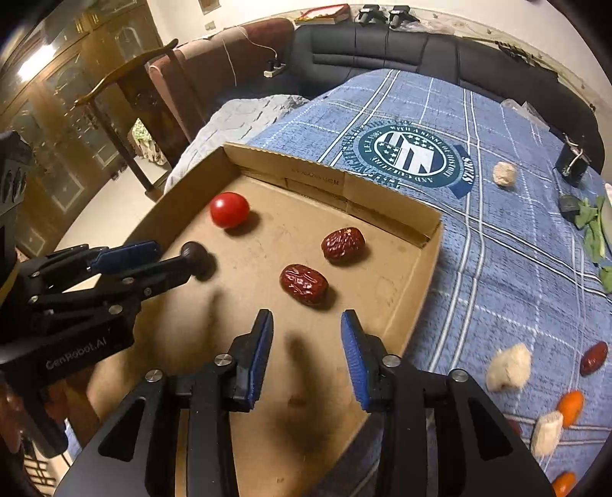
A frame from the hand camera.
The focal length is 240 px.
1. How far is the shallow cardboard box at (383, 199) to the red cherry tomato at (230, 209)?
10.9 centimetres
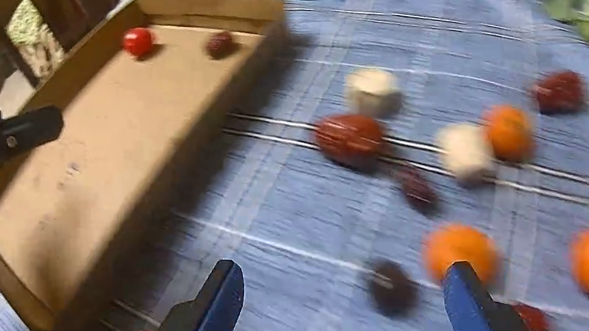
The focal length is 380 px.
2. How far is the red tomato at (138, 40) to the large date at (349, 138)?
24.3 centimetres
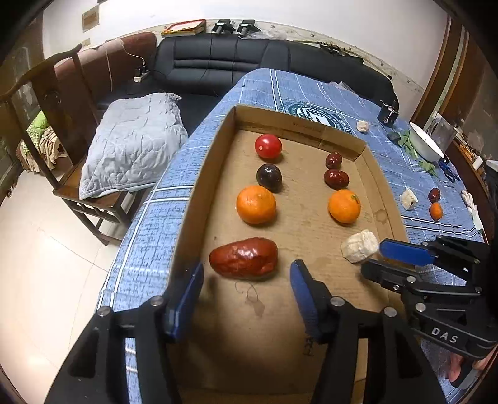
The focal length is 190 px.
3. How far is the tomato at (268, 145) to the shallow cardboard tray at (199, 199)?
10.1 centimetres
